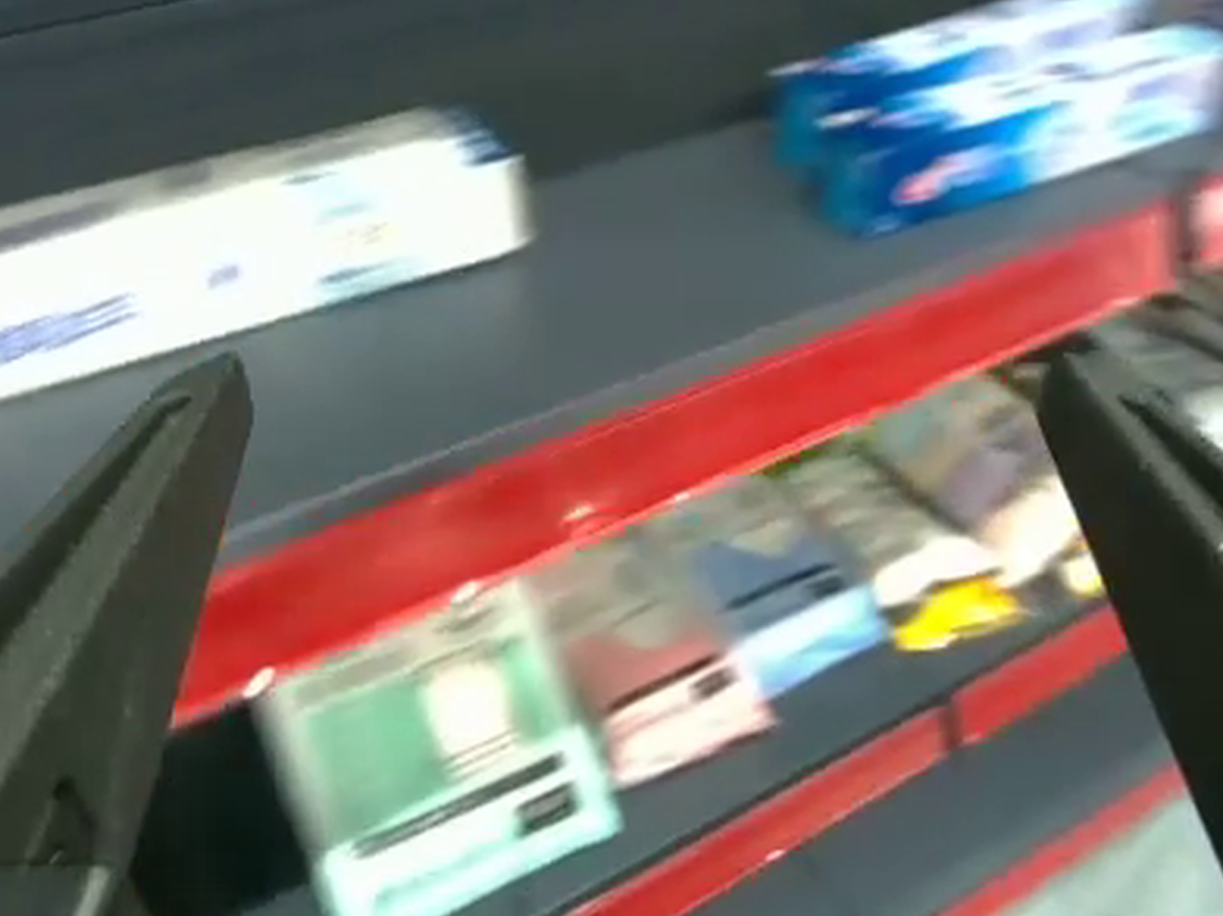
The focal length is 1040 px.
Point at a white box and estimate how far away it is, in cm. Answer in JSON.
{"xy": [186, 257], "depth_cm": 37.1}
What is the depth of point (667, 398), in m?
0.362
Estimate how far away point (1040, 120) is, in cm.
41.9
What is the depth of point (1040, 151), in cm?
42.7
